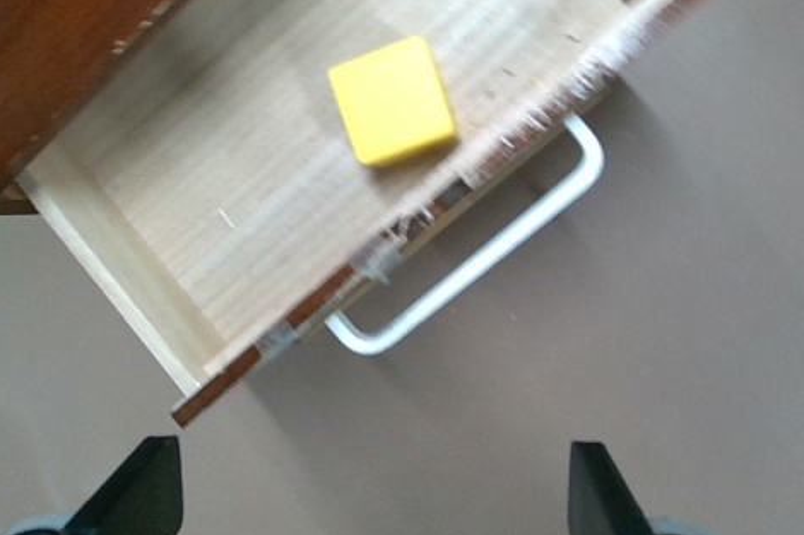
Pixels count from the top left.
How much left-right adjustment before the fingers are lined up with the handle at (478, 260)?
In the left-right direction, the handle at (478, 260) is displaced from the claw by 1.5 in right.
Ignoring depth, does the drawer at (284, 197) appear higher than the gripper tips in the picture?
Yes.
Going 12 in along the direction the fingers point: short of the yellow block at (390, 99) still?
no
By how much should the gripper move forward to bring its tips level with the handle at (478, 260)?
Depth-wise, along the approach, the handle at (478, 260) lies in front of the fingers by 6.8 in.
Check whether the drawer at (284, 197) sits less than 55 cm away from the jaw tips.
yes
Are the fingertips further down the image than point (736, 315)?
Yes.
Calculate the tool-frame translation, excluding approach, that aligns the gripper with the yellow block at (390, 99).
Aligning the claw with the yellow block at (390, 99) in the gripper frame takes 0.2 in left and 3.8 in up.
